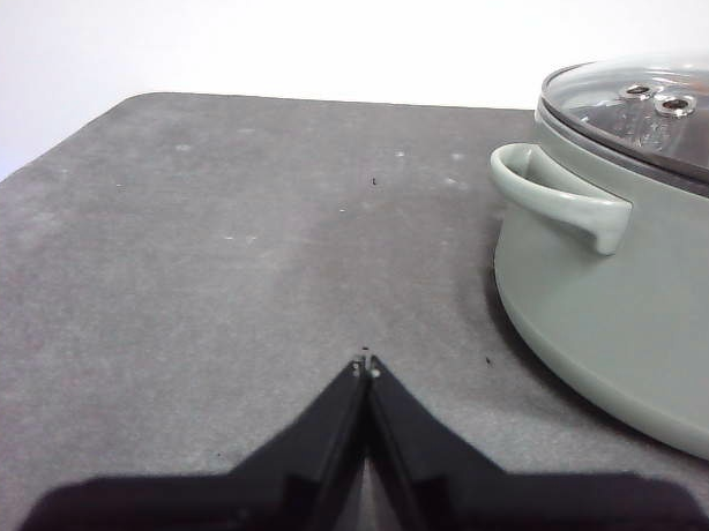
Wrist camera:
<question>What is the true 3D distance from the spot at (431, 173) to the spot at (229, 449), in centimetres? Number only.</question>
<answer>36.8</answer>
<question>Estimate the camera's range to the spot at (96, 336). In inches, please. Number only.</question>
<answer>12.6</answer>
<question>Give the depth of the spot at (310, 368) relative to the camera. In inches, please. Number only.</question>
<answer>11.8</answer>
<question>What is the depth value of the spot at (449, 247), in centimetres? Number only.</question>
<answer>41.5</answer>
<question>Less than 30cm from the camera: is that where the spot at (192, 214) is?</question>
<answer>no</answer>
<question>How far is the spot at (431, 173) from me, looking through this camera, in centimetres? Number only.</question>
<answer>54.1</answer>
